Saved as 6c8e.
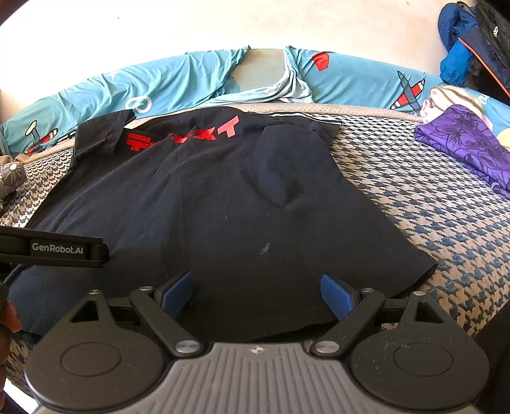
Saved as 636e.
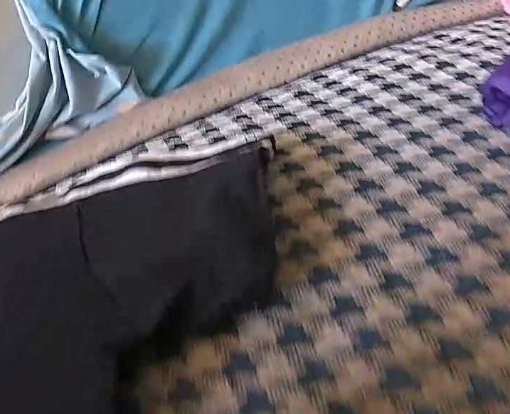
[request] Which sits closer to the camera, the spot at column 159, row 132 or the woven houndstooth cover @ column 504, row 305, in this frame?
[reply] The woven houndstooth cover @ column 504, row 305
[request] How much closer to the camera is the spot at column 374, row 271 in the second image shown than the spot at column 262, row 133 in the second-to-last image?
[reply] 11.6 cm
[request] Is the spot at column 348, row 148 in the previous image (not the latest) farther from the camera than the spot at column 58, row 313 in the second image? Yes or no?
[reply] Yes
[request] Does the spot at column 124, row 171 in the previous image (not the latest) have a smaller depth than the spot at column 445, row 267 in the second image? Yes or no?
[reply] No
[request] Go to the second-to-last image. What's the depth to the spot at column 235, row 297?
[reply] Roughly 14.5 cm
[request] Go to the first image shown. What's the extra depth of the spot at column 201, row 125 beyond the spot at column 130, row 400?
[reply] Roughly 34.8 cm
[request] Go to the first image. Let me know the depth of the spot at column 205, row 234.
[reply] Roughly 19.2 cm
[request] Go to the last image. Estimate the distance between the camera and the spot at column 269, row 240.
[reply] Roughly 23.2 cm
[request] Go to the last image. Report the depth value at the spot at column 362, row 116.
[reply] Roughly 33.5 cm
